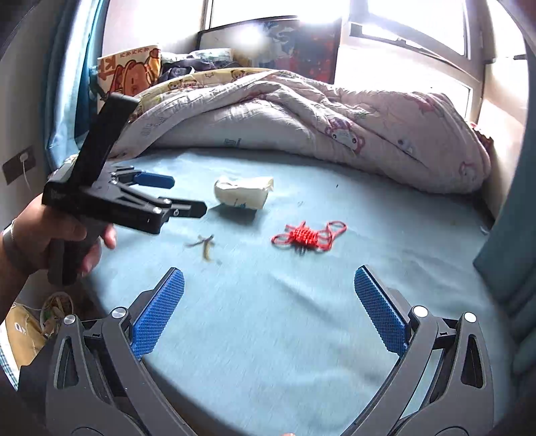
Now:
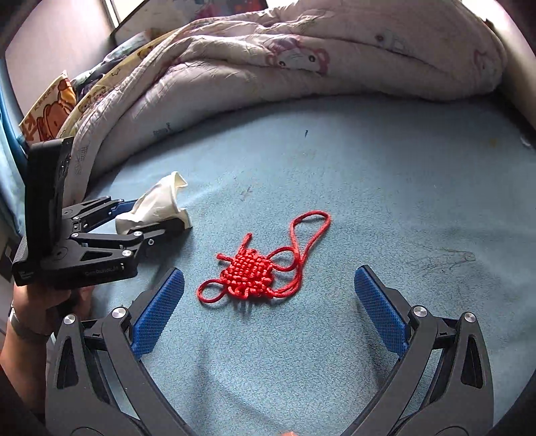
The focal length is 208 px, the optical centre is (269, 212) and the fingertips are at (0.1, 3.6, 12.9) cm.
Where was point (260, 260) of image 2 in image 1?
[312, 232]
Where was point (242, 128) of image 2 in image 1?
[295, 167]
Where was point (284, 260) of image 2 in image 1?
[324, 235]
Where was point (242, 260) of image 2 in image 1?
[302, 229]
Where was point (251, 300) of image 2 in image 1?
[305, 247]
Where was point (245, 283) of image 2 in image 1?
[304, 238]
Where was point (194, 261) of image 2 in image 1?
[268, 225]
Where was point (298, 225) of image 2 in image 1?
[330, 225]
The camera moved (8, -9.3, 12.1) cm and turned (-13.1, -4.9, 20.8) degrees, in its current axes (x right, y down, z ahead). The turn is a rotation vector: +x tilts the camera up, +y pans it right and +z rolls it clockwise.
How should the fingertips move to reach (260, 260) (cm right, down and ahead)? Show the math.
Match in image 1: (312, 232)
Lens distortion: small
Without the rotation = (312, 232) rotated by (13.1, 4.9, -20.8) degrees = (327, 165)
Parallax in y = 165 − 260 = -95 px
Pixels from centre = 165 − 212 = -47 px
Depth = (focal length × move down − pixels from centre × move ahead) / parallax = (208 × (-9.3) − (-47) × 12.1) / (-95) = (-1934.4 − (-568.7)) / (-95) = -1365.7 / (-95) = 14.4 cm
Right of the camera = (x − centre x) × depth / focal length = (260 − 269) × 14.4 / 208 = -0.6 cm
Down from the camera = (y − centre y) × depth / focal length = (260 − 212) × 14.4 / 208 = 3.3 cm
From the fingertips = (right, down, depth) − fingertips = (-0.6, 3.3, 14.4) − (0.1, 3.6, 12.9) = (-0.7, -0.3, 1.5) cm
Would the fingertips close on that exact spot? maybe
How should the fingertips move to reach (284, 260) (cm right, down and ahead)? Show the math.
Match in image 1: (324, 235)
Lens distortion: small
Without the rotation = (324, 235) rotated by (13.1, 4.9, -20.8) degrees = (340, 163)
Parallax in y = 163 − 260 = -97 px
Pixels from centre = 163 − 212 = -49 px
Depth = (focal length × move down − pixels from centre × move ahead) / parallax = (208 × (-9.3) − (-49) × 12.1) / (-97) = (-1934.4 − (-592.9)) / (-97) = -1341.5 / (-97) = 13.8 cm
Right of the camera = (x − centre x) × depth / focal length = (284 − 269) × 13.8 / 208 = 1.0 cm
Down from the camera = (y − centre y) × depth / focal length = (260 − 212) × 13.8 / 208 = 3.2 cm
From the fingertips = (right, down, depth) − fingertips = (1.0, 3.2, 13.8) − (0.1, 3.6, 12.9) = (0.9, -0.4, 0.9) cm
Would the fingertips close on that exact spot? maybe
